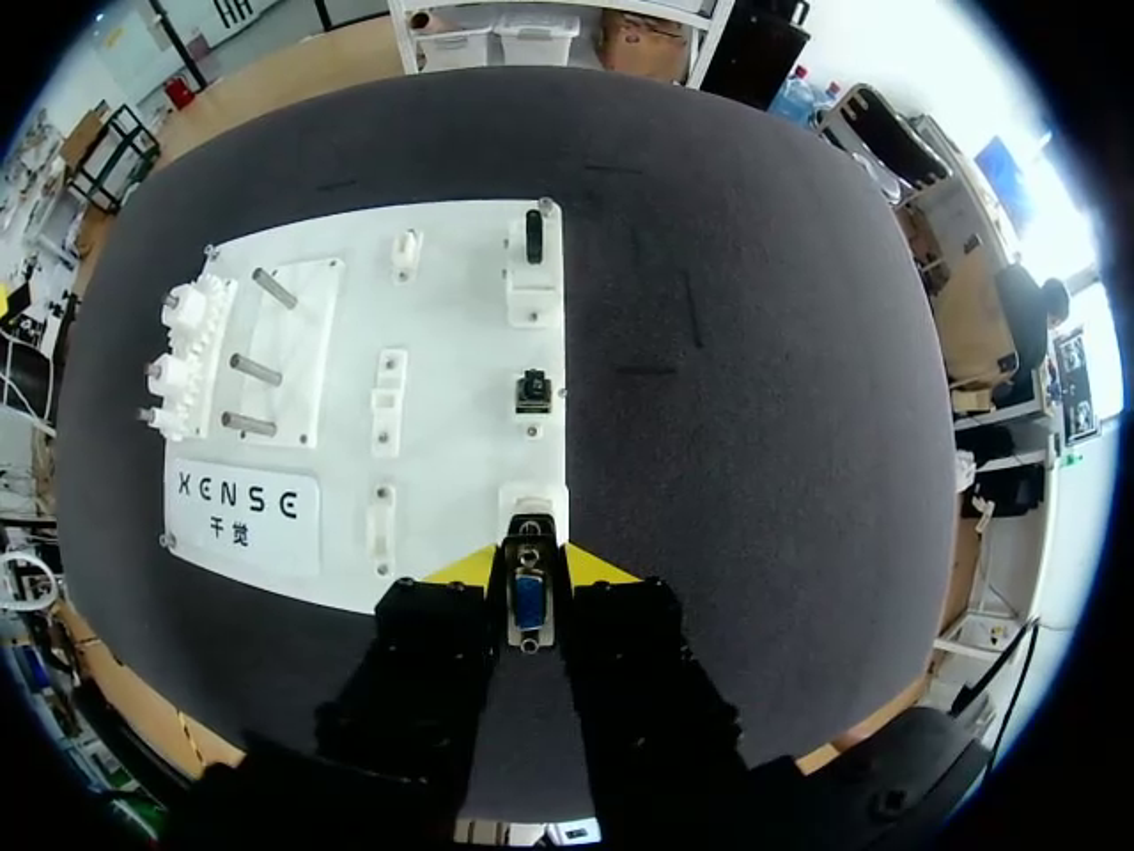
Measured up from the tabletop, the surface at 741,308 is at 0in.
